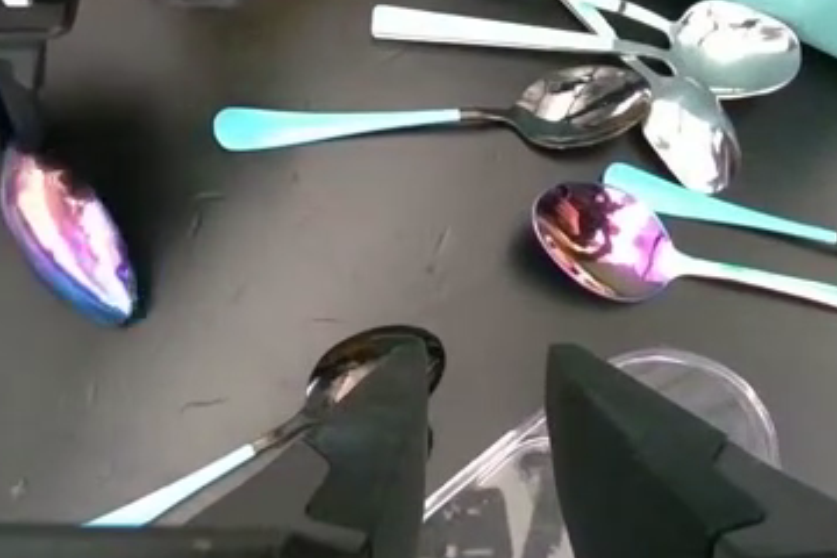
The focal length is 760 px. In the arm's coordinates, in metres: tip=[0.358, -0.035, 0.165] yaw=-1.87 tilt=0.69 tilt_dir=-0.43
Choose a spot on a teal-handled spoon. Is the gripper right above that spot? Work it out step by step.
Teal-handled spoon: pixel (419, 119)
Where the gripper would land: (393, 449)
Error right in the picture ≈ 0.009 m
Error up in the picture ≈ 0.125 m
Picture right, in the arm's axes = (cos(yaw), sin(yaw)) = (cos(-1.87), sin(-1.87)) = (-0.295, -0.956)
Picture up, in the arm's axes = (-sin(yaw), cos(yaw)) = (0.956, -0.295)
Move = error right · picture right + error up · picture up = 0.009 · (-0.295, -0.956) + 0.125 · (0.956, -0.295) = (0.117, -0.045) m
Goal = tip + move = (0.358, -0.035) + (0.117, -0.045) = (0.475, -0.080) m
Distance to move = √(0.117² + (-0.045)²) = 0.125 m
Lined up (within 0.02 m)? 0.125 ≥ 0.02, so no
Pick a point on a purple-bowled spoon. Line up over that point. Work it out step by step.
Purple-bowled spoon: pixel (607, 245)
Where the gripper would land: (393, 449)
Error right in the picture ≈ 0.073 m
Error up in the picture ≈ 0.068 m
Picture right, in the arm's axes = (cos(yaw), sin(yaw)) = (cos(-1.87), sin(-1.87)) = (-0.295, -0.956)
Picture up, in the arm's axes = (-sin(yaw), cos(yaw)) = (0.956, -0.295)
Move = error right · picture right + error up · picture up = 0.073 · (-0.295, -0.956) + 0.068 · (0.956, -0.295) = (0.043, -0.090) m
Goal = tip + move = (0.358, -0.035) + (0.043, -0.090) = (0.401, -0.125) m
Distance to move = √(0.043² + (-0.090)²) = 0.100 m
Lined up before the move (within 0.02 m)? 0.100 ≥ 0.02, so no
